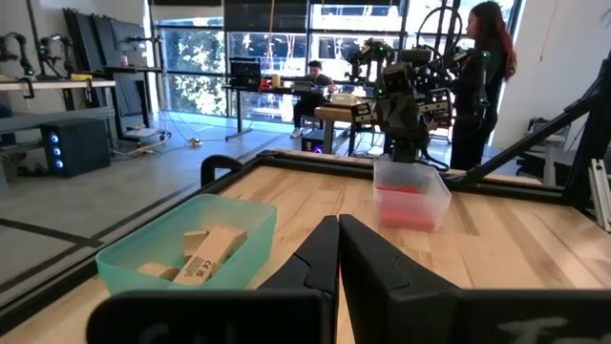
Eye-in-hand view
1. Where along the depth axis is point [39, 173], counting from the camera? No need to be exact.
Its depth is about 3.0 meters.
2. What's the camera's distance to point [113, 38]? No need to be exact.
The camera is 3.7 meters from point [113, 38].
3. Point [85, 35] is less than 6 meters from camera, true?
yes
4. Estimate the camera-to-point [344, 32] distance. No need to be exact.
4.7 meters or so.
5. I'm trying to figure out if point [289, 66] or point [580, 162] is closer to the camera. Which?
Should be point [580, 162].
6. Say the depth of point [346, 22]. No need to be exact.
I'd say 4.6 meters.
